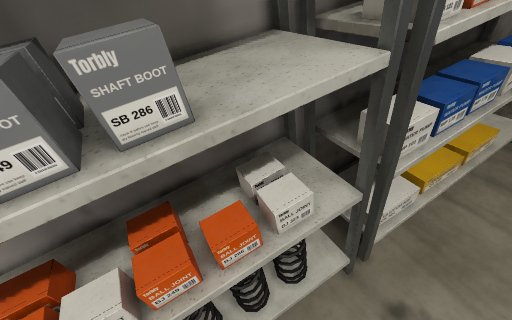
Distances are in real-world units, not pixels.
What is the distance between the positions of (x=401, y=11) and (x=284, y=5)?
364 mm

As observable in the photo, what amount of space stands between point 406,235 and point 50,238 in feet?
4.652

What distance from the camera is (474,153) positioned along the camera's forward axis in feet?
3.962

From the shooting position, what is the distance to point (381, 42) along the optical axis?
1.467 ft

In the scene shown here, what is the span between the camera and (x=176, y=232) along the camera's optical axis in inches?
24.22

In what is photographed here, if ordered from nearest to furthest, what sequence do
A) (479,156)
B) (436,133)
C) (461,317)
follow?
(436,133) < (461,317) < (479,156)

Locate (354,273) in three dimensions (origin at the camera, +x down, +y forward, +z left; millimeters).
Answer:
(503, 1046, -437)

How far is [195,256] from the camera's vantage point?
2.056ft

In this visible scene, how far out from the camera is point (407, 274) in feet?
3.309

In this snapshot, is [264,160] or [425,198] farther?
[425,198]

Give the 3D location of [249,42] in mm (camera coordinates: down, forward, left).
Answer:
(-321, 644, 18)

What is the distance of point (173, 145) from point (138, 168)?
5.2 centimetres

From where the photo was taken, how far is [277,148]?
919 mm

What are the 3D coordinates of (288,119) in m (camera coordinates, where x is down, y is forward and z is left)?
(-0.154, 0.894, -0.123)

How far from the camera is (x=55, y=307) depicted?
0.543m

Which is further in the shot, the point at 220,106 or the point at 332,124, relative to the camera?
the point at 332,124

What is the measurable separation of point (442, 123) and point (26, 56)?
1.060 m

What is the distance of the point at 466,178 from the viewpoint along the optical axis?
1327mm

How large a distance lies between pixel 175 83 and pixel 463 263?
132.7cm

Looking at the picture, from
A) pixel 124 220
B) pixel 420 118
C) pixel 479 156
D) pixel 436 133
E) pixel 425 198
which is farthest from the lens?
pixel 479 156

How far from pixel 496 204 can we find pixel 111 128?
166.6 cm

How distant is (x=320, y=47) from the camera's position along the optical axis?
0.516m

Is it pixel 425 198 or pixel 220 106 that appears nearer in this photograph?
pixel 220 106
